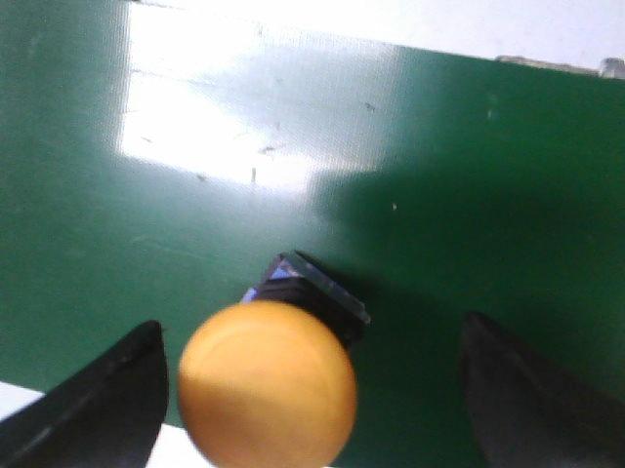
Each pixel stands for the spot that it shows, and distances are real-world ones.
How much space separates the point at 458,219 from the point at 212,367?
0.101 metres

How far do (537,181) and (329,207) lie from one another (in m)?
0.070

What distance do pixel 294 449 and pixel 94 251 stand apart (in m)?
0.118

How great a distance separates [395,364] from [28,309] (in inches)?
5.43

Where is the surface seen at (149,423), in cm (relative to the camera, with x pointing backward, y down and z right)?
(-10.1, 4.2, -3.3)

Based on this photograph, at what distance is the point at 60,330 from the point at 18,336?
17mm

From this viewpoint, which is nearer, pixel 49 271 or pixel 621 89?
pixel 621 89

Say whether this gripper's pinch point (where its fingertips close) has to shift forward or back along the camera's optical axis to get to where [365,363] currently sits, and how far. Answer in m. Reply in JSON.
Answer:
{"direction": "forward", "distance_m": 0.054}

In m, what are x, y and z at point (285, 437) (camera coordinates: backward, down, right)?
(-0.097, 0.043, -0.005)

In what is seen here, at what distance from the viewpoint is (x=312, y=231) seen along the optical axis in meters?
0.170

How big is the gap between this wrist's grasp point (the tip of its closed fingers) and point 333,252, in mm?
58

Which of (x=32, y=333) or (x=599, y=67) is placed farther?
(x=32, y=333)

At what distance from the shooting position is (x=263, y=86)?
16.9 cm

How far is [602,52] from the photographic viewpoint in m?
0.162

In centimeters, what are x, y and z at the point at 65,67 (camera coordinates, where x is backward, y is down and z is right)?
(-17.6, -5.6, -8.8)

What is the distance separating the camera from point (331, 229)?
0.169 metres

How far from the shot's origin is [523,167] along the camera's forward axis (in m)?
0.161

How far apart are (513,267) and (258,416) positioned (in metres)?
0.106

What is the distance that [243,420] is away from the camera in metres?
0.098

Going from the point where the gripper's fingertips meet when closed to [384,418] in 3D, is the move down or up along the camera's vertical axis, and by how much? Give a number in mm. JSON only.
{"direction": "down", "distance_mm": 38}

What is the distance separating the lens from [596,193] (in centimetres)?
15.9

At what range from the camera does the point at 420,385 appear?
169 mm

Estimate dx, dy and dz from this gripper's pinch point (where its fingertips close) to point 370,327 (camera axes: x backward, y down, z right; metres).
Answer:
(-0.053, 0.005, 0.019)

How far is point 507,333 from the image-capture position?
101mm
